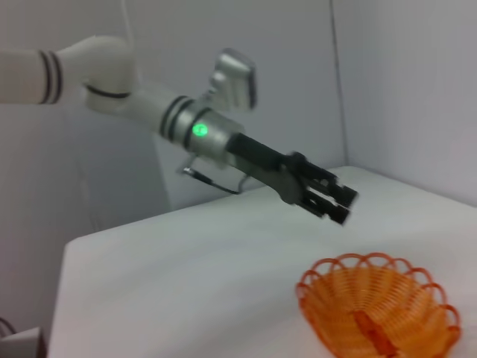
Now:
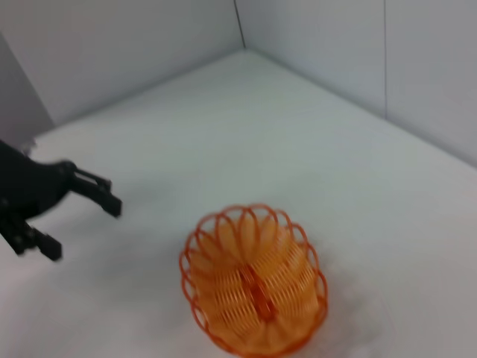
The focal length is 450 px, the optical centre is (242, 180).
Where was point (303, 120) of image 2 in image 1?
[411, 213]
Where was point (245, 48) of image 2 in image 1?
[348, 165]
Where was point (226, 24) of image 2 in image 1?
[332, 143]
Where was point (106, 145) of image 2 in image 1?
[216, 224]
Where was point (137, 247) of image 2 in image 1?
[245, 295]
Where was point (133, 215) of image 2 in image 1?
[241, 272]
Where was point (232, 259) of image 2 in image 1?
[346, 305]
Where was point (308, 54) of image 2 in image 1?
[415, 161]
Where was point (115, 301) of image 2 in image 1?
[223, 333]
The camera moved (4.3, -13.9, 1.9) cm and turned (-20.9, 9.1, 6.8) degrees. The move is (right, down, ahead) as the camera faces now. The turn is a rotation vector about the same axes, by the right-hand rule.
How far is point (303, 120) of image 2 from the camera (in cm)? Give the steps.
Match in image 1: (411, 213)
Lens distortion: small
With the camera's turn undone = (411, 213) rotated by (20.9, -9.1, -6.8) degrees = (332, 31)
Disparity in y = 31 - 120 = -89 px
Pixels from centre = 31 - 180 = -149 px
Depth = (focal length × move down - pixels from centre × move ahead) / disparity = (450 × (-13.9) - (-149) × 1.9) / (-89) = (-6255 - (-283.1)) / (-89) = -5971.9 / (-89) = 67.1 cm
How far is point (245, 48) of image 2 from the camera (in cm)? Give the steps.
Match in image 1: (348, 165)
Lens distortion: small
With the camera's turn undone = (348, 165) rotated by (20.9, -9.1, -6.8) degrees = (267, -16)
Disparity in y = -16 - 48 = -64 px
Pixels from centre = -16 - 180 = -196 px
Depth = (focal length × move down - pixels from centre × move ahead) / disparity = (450 × (-13.9) - (-196) × 1.9) / (-64) = (-6255 - (-372.4)) / (-64) = -5882.6 / (-64) = 91.9 cm
